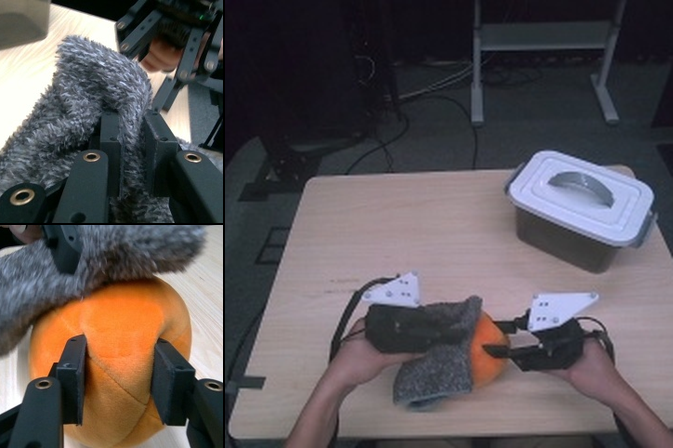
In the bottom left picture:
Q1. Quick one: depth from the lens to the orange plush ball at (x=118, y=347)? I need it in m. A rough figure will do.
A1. 0.09 meters

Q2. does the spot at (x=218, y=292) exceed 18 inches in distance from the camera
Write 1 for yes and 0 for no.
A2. 0

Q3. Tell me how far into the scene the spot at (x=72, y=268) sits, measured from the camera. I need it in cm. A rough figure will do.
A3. 11 centimeters

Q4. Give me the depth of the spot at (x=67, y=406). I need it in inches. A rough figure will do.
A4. 3 inches

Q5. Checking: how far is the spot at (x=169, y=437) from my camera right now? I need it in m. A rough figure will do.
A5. 0.18 meters

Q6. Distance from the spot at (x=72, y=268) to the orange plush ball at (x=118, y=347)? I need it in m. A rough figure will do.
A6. 0.05 meters

